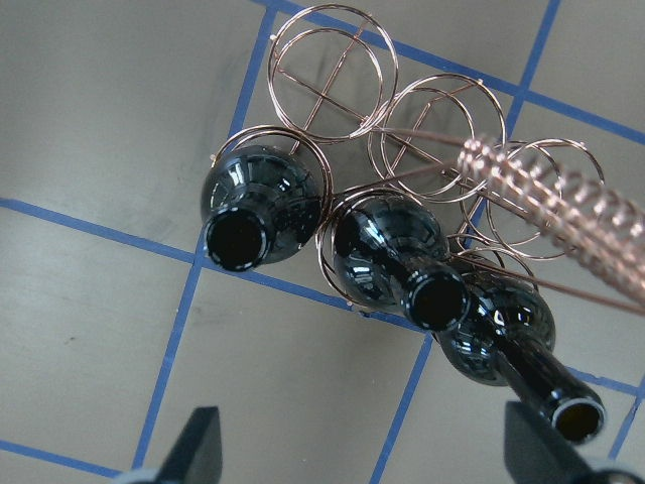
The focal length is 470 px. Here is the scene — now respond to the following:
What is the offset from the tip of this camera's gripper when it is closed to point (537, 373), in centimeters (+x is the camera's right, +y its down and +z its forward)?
(9.3, 0.6, 7.0)

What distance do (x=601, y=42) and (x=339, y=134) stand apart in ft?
0.826

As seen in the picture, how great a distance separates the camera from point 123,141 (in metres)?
0.415

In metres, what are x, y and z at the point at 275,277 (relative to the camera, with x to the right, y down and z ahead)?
(-0.050, 0.037, 0.443)

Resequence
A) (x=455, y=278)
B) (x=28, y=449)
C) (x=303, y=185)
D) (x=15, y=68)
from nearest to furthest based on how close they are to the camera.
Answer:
1. (x=455, y=278)
2. (x=303, y=185)
3. (x=15, y=68)
4. (x=28, y=449)

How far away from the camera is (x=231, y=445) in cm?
47.1

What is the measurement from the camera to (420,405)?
1.552 ft

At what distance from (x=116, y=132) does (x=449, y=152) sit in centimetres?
30.1

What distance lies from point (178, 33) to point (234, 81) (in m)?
0.061

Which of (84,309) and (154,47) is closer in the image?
(154,47)

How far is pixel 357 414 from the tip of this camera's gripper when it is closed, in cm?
33.4

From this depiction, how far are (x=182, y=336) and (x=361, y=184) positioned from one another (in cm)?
22.4

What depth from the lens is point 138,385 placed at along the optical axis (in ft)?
1.492

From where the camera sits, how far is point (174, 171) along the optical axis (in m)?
0.422

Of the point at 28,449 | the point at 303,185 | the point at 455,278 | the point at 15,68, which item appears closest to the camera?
the point at 455,278

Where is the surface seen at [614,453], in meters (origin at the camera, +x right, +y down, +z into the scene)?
(0.307, 0.230, 0.496)

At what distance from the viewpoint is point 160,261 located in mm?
435

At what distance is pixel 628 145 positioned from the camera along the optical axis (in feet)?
1.435

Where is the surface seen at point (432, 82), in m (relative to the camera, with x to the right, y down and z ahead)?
(0.094, -0.141, 0.417)

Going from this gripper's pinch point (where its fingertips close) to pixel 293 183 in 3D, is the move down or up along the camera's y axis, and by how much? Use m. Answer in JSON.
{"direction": "up", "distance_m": 0.092}

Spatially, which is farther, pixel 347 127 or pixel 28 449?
pixel 28 449

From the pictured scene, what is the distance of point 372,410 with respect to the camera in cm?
47.1

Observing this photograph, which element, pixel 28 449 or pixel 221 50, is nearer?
pixel 221 50

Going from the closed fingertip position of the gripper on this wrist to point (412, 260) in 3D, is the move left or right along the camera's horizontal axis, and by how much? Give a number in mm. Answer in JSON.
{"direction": "right", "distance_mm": 28}

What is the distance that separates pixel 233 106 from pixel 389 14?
15.9cm

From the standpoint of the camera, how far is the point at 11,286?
432mm

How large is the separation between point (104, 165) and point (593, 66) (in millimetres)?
452
